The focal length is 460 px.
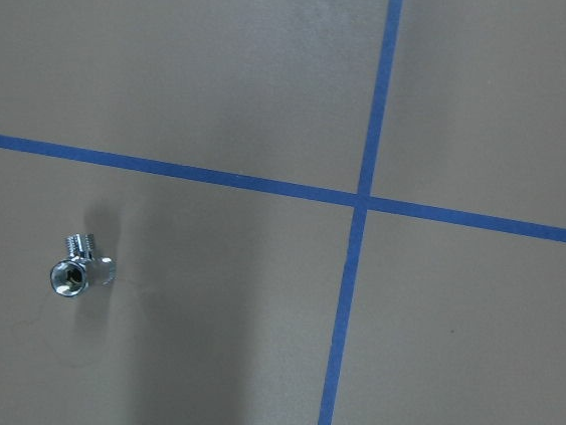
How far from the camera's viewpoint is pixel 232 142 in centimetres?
35.5

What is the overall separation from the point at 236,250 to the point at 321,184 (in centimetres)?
8.2

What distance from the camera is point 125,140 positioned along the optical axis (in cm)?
35.5

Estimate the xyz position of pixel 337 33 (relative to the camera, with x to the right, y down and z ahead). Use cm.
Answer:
(4.1, -13.6, 35.5)

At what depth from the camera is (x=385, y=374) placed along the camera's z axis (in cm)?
35.3

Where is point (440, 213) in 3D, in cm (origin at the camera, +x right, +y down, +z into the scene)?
(11.9, 0.1, 35.3)

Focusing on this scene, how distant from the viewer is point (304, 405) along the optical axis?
353 millimetres

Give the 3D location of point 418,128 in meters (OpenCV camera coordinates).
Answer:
(0.102, -0.064, 0.354)

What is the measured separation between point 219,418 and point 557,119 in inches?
13.47

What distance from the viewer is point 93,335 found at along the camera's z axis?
0.354 m

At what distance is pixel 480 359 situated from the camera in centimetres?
35.3

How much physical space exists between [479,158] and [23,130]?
35.0 centimetres

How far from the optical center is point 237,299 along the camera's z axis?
35.4 cm

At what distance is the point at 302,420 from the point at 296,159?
199 mm

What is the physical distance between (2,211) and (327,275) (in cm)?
25.7

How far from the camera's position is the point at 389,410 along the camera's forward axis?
0.353 meters

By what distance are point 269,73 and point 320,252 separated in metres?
0.142

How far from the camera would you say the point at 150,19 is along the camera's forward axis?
1.167ft
